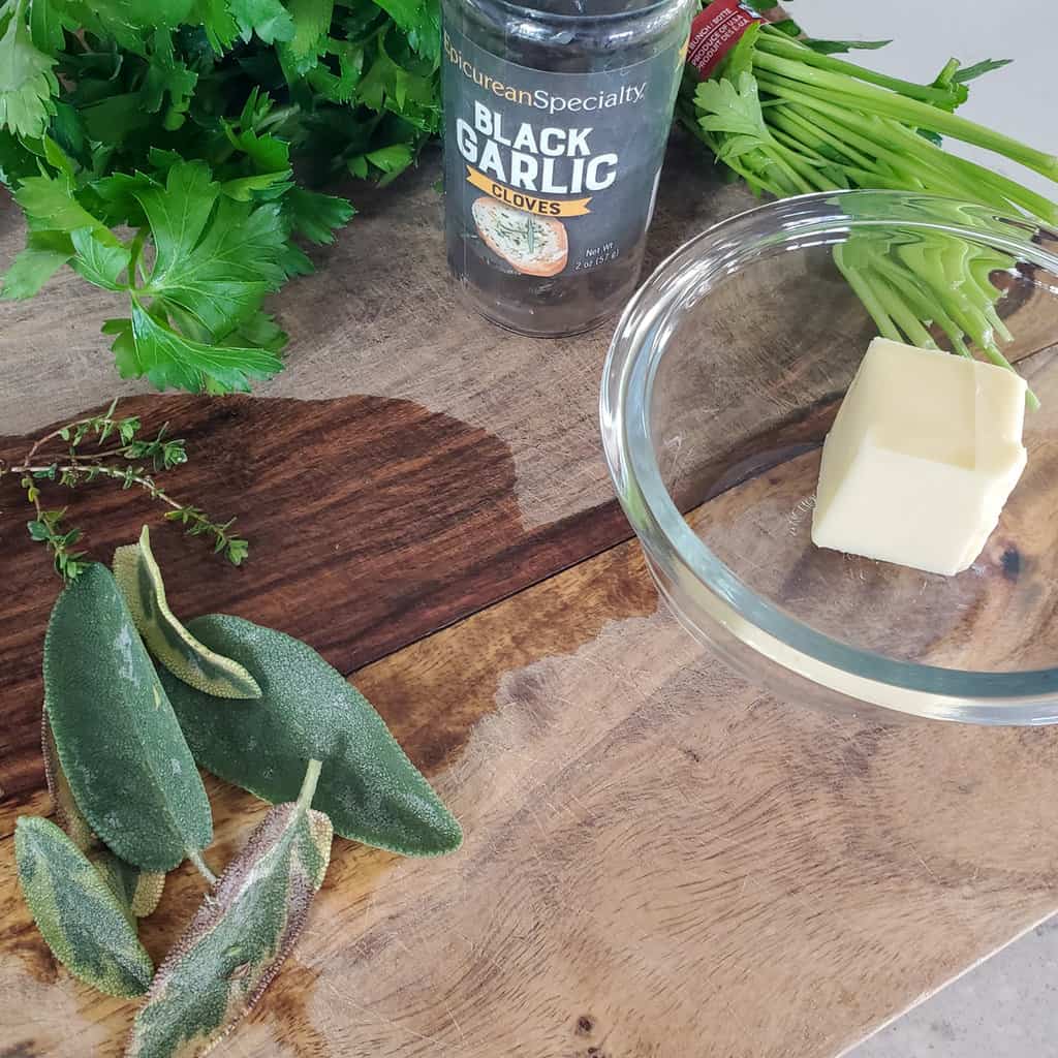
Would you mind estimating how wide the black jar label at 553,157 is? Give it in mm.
The estimated width of the black jar label at 553,157 is 48 millimetres.
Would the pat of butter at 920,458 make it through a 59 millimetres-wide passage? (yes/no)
Yes.
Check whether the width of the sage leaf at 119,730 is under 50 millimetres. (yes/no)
Yes.
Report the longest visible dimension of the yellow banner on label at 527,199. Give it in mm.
The object referred to as the yellow banner on label at 527,199 is roughly 29 millimetres long.
